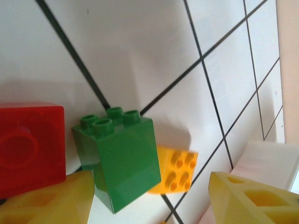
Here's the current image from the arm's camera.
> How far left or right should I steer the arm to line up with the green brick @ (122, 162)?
Left by 0.014 metres
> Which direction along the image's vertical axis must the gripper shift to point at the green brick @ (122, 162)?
Up
